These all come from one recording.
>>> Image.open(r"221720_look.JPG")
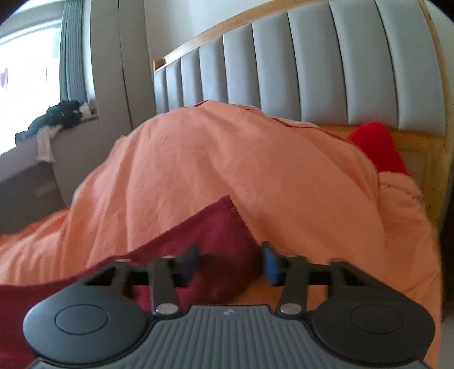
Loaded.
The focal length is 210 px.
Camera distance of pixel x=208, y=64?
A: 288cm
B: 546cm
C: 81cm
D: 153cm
C
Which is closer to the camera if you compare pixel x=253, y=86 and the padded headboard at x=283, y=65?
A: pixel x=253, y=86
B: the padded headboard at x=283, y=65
B
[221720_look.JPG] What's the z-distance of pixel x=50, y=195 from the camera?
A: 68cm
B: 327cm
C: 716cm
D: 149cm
D
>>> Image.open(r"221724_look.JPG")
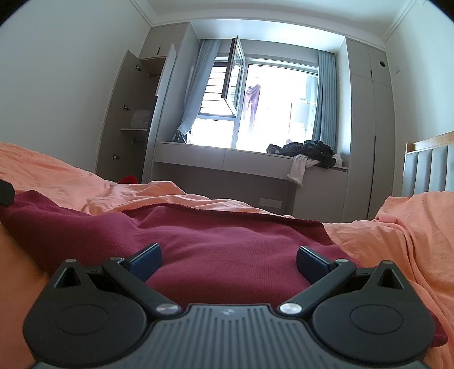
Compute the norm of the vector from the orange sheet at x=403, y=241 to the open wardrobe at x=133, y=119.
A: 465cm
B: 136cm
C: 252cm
C
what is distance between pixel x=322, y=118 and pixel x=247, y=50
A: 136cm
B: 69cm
A
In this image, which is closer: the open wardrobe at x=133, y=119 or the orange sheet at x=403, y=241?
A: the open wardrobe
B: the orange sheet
B
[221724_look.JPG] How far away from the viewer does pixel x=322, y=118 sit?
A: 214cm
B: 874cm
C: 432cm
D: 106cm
A
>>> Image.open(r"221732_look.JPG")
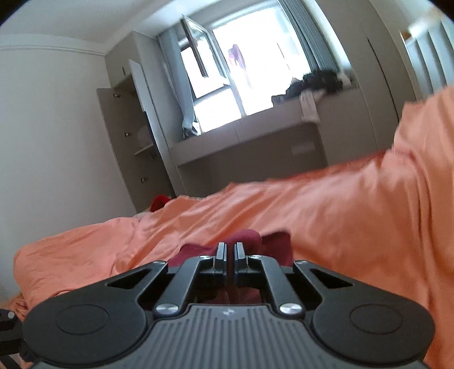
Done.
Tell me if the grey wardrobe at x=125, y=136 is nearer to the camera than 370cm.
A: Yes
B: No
A
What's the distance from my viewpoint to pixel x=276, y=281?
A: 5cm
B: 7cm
B
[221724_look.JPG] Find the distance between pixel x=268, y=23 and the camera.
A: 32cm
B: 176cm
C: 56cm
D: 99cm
B
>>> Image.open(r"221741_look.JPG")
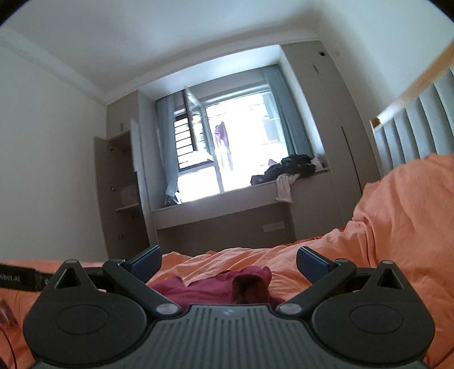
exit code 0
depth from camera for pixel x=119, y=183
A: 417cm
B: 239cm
B
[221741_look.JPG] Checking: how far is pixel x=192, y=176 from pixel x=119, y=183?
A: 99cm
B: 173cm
A
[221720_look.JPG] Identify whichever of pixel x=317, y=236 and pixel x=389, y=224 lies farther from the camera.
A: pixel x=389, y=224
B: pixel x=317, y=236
A
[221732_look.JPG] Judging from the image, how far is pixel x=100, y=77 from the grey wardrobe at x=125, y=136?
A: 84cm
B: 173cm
A
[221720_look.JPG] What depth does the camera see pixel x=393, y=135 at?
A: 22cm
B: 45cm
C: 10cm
B
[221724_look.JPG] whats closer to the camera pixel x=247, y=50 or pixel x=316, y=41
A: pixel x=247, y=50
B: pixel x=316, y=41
B
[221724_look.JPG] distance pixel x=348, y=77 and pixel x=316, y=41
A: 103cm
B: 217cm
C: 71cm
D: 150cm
C
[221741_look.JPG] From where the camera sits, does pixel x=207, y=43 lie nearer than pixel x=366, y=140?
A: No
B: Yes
A
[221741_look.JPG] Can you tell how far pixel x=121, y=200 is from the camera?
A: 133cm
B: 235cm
B
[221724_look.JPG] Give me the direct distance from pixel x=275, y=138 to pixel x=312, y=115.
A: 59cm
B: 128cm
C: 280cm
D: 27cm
A
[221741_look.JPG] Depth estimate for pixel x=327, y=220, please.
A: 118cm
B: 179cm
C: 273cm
B
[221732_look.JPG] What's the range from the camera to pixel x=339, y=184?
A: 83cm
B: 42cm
B
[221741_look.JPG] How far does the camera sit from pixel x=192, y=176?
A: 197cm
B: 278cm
B
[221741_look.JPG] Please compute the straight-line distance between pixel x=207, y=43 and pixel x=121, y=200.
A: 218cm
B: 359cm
A
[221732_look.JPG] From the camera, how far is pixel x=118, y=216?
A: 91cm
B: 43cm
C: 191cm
C
